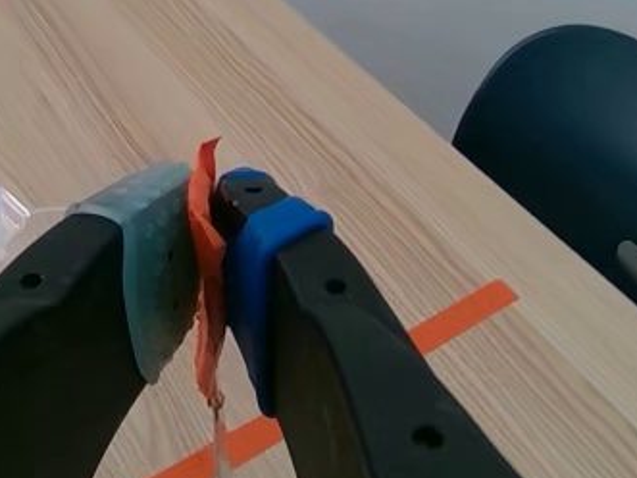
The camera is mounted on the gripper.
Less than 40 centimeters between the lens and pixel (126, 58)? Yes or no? no
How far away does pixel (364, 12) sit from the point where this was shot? It's roughly 115.0 centimeters from the lens.
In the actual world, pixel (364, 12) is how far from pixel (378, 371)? Looks like 113.6 centimeters.
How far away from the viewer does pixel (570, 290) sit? Close to 52.3 centimeters.
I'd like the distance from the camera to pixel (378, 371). The camera is 7.6 centimeters from pixel (378, 371).
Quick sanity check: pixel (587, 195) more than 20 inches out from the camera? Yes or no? yes
